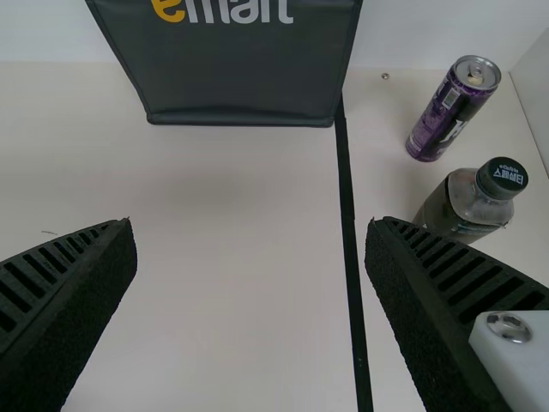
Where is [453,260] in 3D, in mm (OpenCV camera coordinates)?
(45, 14, 85)

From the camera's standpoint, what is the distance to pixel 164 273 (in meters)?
0.432

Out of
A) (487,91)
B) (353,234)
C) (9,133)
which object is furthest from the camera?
(9,133)

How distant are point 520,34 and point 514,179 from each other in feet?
1.232

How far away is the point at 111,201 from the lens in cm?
47.5

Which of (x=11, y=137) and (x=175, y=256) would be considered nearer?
(x=175, y=256)

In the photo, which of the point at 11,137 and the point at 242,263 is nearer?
the point at 242,263

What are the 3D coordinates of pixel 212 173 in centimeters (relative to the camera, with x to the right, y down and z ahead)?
(-9.2, -4.7, 49.6)

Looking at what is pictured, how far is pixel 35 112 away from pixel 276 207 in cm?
42.3

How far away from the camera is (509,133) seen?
540 mm

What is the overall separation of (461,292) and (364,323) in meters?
0.365

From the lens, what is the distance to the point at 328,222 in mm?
467

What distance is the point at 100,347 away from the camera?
0.393 meters

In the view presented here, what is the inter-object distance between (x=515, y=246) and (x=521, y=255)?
13 millimetres

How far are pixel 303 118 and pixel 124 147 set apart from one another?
0.278 m

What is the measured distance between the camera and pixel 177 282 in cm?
42.8

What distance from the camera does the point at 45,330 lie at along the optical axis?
6.6 centimetres

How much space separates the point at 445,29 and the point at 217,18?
37.7 cm

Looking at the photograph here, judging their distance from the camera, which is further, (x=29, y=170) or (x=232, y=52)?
(x=29, y=170)

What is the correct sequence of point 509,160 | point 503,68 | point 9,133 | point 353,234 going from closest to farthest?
point 509,160 < point 353,234 < point 9,133 < point 503,68

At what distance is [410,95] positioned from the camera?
56.9 cm

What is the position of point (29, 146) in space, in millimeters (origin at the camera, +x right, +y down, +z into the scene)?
(-377, -91, 512)

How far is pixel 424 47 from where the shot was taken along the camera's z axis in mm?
558
